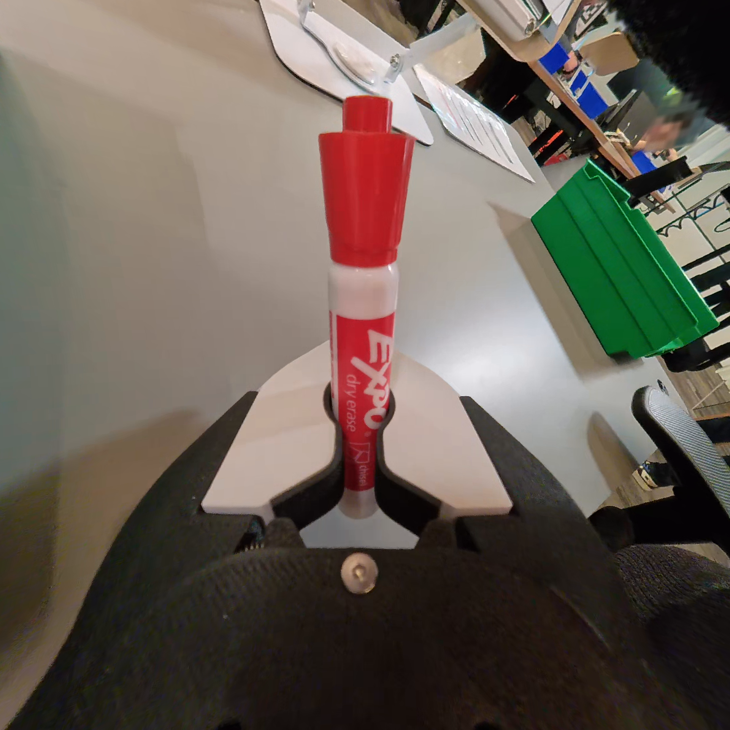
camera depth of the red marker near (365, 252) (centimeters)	6.3
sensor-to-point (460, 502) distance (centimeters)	6.5
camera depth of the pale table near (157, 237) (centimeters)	16.3
